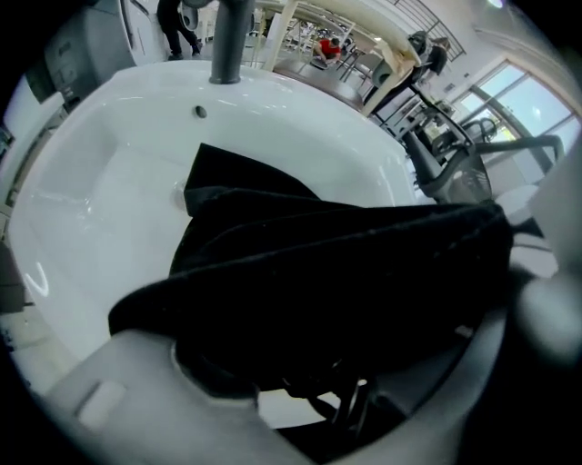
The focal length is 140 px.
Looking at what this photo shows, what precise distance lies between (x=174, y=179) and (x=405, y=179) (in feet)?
1.342

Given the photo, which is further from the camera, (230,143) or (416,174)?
(416,174)

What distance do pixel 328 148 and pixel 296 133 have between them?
0.158ft

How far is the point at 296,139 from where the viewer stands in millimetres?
161

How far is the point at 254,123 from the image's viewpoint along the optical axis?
144 mm

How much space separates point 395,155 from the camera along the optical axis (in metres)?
0.214

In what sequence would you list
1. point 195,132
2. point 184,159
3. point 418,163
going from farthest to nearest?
point 418,163 → point 184,159 → point 195,132

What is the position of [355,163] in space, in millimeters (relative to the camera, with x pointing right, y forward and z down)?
(83, 176, -97)

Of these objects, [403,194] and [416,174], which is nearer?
[403,194]

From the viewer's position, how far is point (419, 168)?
1.584ft

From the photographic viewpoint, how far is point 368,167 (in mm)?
180

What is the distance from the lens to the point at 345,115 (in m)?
0.182

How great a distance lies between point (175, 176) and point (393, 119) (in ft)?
9.213

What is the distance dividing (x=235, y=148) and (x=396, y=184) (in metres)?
0.260

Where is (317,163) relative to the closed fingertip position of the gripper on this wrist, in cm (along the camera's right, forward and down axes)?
(2.1, 7.3, -15.0)

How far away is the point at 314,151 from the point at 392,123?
2.633 meters

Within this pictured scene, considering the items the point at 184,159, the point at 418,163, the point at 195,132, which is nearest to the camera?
the point at 195,132

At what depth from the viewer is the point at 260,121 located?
0.469ft

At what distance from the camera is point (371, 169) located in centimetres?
18.1

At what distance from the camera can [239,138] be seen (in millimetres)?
159

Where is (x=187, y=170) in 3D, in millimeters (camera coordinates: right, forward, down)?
(-180, 181, -100)

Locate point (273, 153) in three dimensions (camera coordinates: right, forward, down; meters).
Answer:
(-0.034, 0.178, -0.109)

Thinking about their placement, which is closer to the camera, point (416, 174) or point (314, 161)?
point (314, 161)

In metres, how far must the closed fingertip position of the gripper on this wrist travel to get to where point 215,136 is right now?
0.228

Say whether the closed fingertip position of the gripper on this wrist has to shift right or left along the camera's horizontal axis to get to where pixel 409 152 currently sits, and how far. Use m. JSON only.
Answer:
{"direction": "right", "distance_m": 0.590}
